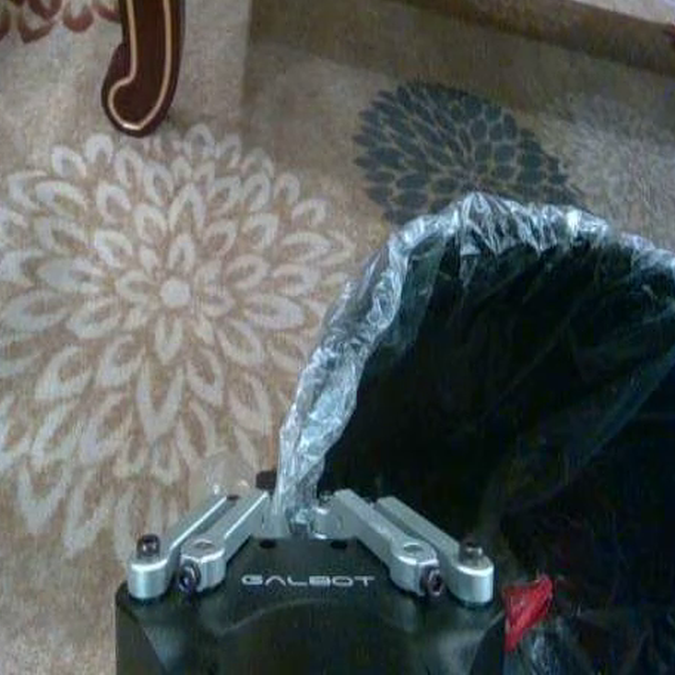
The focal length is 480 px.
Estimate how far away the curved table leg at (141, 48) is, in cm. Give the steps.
Physical size ~ 6.9 cm
Endpoints: (119, 47), (180, 52)
Size in pixels = sqrt((180 - 119)**2 + (52 - 47)**2) = 61 px
Depth = focal length * physical size / size in pixels = 480 * 6.9 / 61 = 54.3 cm
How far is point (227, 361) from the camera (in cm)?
48.1
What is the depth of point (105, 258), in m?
0.510
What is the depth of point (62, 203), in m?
0.534
